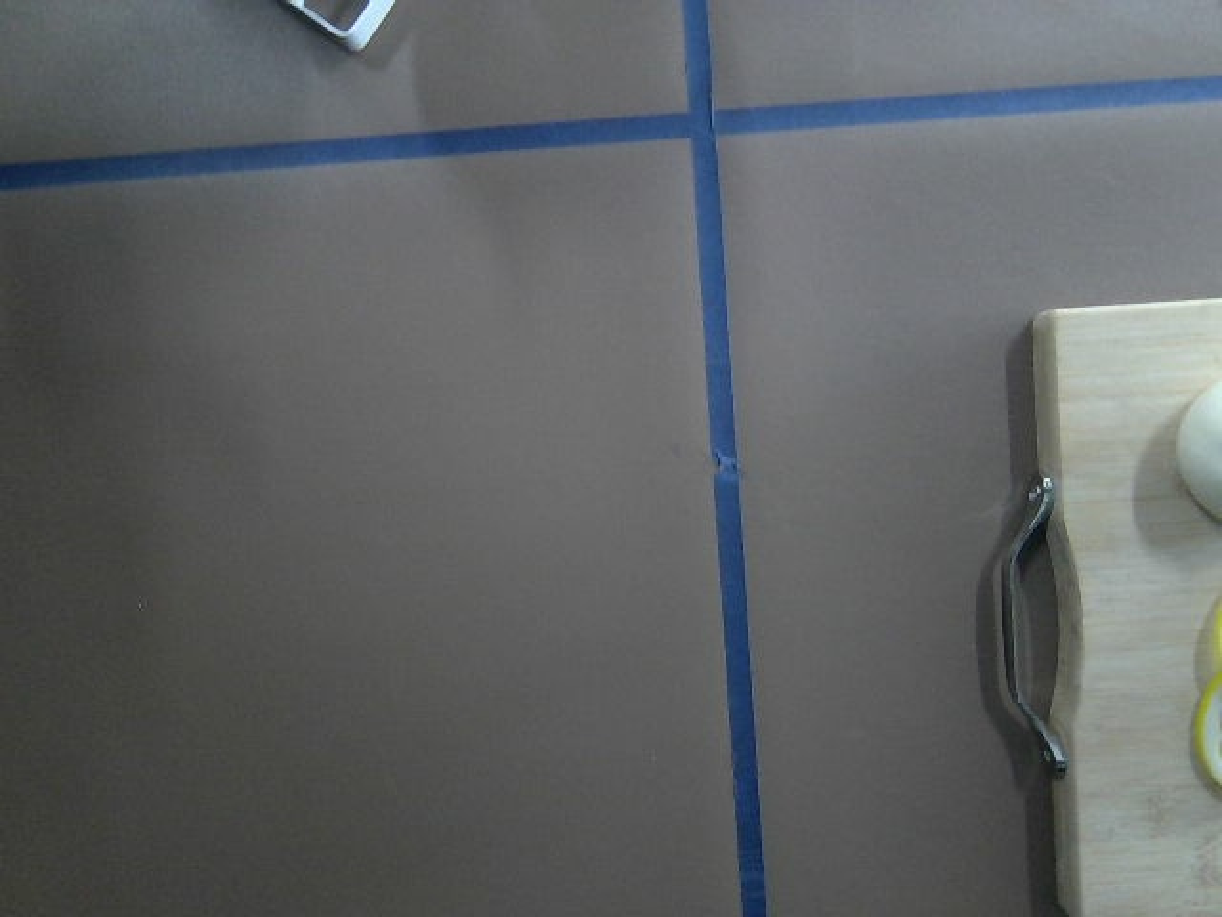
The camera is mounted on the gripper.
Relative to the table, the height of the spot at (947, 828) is 0.0 cm.
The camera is 34.8 cm above the table.
